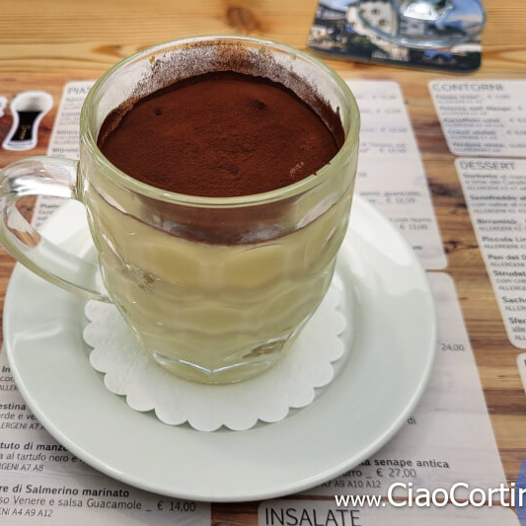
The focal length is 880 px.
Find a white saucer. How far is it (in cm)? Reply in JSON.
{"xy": [259, 447], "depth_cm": 28.6}
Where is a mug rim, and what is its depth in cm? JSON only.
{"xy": [219, 200], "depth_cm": 25.9}
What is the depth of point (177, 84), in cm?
32.9
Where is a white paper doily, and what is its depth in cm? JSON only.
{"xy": [216, 398], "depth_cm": 31.0}
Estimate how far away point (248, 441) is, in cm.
28.8
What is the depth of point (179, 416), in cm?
30.0
